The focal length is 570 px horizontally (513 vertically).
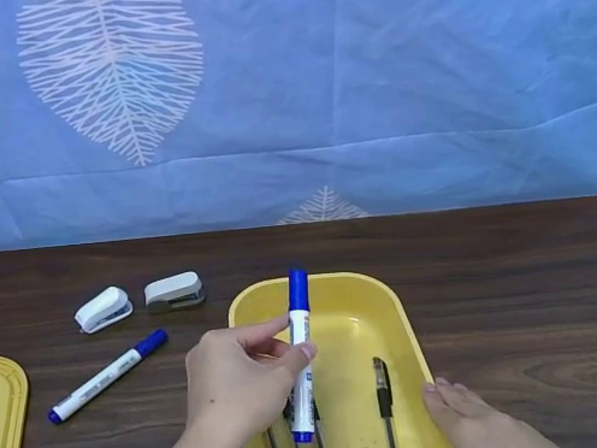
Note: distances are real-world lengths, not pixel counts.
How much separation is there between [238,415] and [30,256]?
471 millimetres

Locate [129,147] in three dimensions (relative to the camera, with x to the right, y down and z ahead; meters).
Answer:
(-0.176, -0.089, 0.584)

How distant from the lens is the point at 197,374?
37.7 centimetres

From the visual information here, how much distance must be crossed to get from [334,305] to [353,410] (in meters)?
0.123

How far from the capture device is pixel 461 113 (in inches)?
24.06

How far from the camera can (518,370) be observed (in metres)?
0.582

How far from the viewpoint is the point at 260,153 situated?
0.628m

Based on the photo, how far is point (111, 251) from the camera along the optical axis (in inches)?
27.90

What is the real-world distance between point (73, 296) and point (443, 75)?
1.550 feet

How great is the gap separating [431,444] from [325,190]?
0.318 meters

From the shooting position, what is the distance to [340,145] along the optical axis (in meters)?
0.632

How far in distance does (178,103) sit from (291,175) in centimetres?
16.4

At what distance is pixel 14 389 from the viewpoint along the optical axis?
0.538 meters

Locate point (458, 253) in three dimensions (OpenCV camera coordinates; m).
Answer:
(0.180, 0.038, 0.689)

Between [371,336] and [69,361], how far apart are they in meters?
0.311

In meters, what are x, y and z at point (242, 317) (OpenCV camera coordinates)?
(-0.054, 0.100, 0.547)

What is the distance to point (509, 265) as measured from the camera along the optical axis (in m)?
0.678

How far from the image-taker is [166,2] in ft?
1.578
